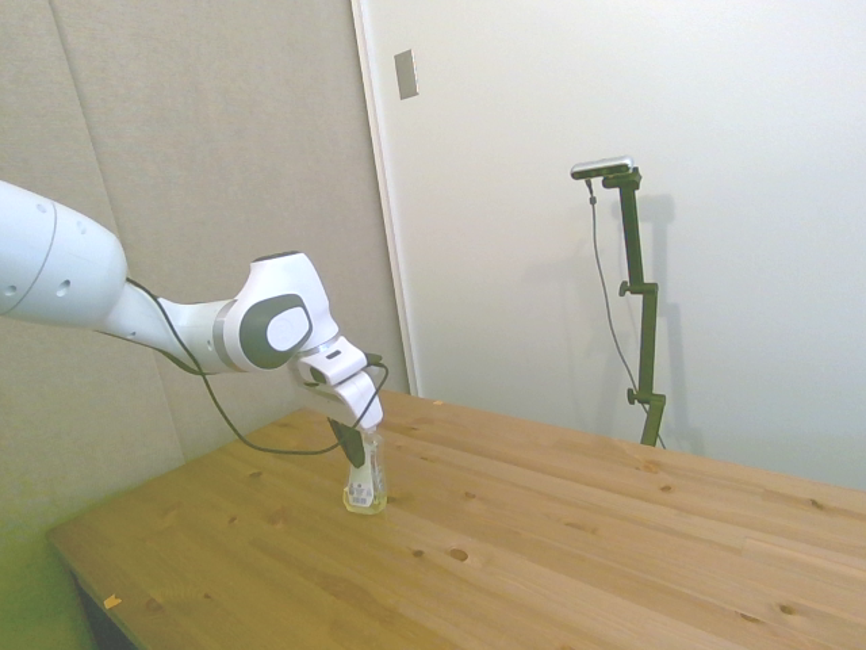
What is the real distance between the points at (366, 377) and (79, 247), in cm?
36.7
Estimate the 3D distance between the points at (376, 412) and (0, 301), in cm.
42.6
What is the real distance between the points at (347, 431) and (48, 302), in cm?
43.4
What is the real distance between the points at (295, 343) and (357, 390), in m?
0.107
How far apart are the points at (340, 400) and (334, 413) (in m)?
0.041
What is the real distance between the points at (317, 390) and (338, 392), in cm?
9.8
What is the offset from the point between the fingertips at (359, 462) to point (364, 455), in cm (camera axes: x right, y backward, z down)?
0.9, 0.5, -1.2
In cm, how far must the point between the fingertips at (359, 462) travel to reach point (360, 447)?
3.1
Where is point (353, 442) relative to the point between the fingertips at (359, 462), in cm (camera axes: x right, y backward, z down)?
-0.4, 2.8, -3.8
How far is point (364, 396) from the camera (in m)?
0.720
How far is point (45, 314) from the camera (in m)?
0.466
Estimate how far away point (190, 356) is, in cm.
68.0
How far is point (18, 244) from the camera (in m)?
0.423
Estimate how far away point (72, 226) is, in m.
0.463
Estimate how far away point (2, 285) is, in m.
0.426
